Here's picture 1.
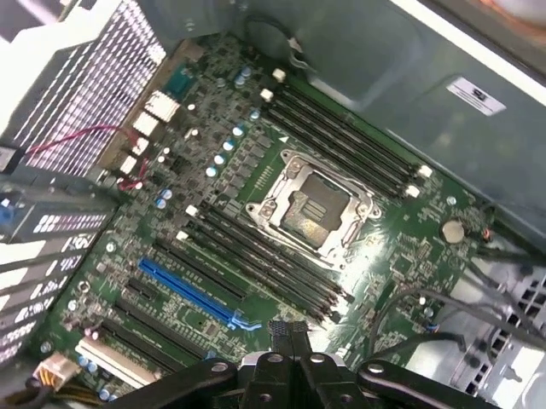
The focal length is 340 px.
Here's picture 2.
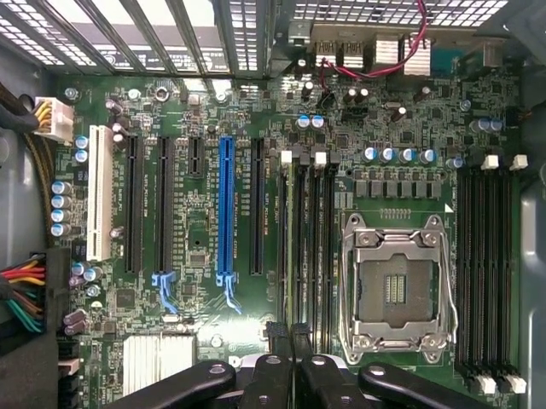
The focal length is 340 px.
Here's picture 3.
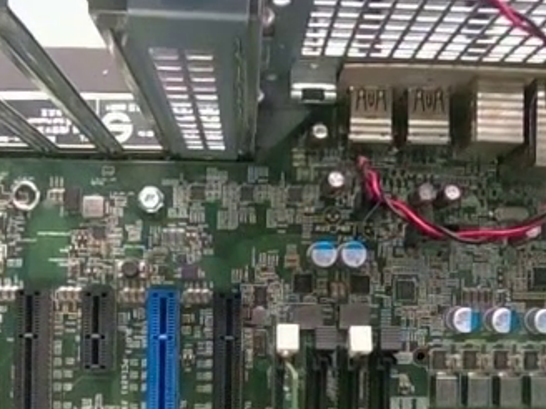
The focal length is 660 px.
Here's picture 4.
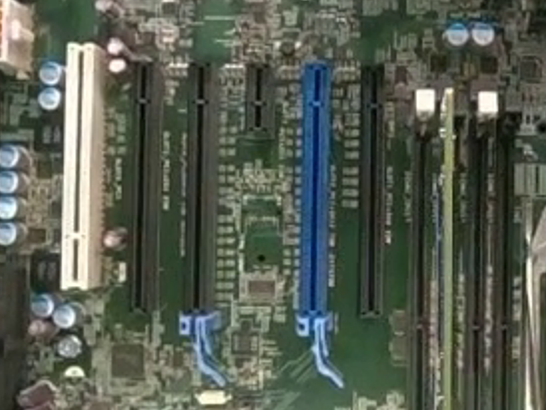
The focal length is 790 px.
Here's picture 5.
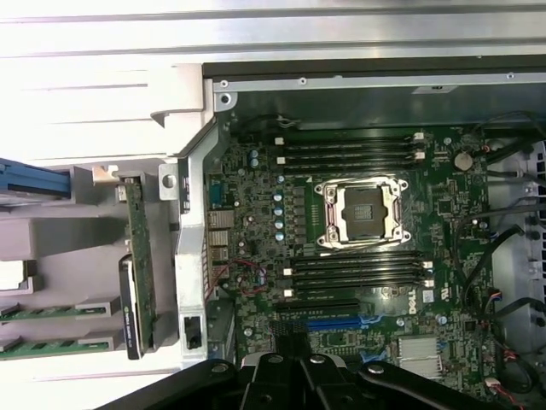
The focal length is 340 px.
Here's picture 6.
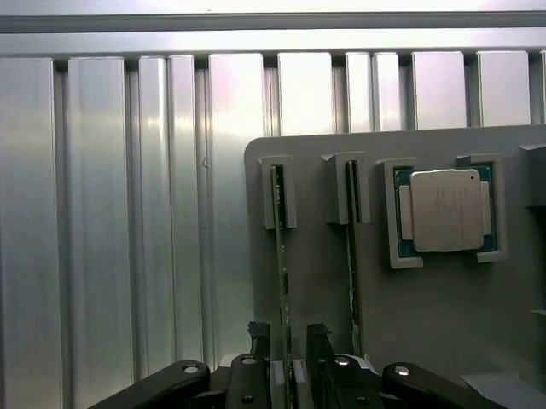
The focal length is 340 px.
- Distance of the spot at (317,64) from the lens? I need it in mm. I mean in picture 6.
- 195 millimetres
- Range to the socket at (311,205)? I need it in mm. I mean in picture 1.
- 294 millimetres
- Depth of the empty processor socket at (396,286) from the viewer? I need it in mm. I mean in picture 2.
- 231 millimetres
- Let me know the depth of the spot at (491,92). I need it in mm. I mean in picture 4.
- 265 millimetres
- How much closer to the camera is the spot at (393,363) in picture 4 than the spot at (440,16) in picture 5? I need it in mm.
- 107 millimetres
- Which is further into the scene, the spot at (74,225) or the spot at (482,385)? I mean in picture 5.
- the spot at (482,385)
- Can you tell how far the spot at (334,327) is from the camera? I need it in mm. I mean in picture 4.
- 289 millimetres
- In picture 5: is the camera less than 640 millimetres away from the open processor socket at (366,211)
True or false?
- true
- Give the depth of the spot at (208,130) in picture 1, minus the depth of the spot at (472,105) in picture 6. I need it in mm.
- 93 millimetres
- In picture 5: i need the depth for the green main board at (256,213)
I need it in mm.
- 358 millimetres
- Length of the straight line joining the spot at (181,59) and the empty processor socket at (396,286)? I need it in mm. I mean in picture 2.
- 205 millimetres
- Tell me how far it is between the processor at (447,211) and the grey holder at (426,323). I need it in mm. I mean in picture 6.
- 65 millimetres
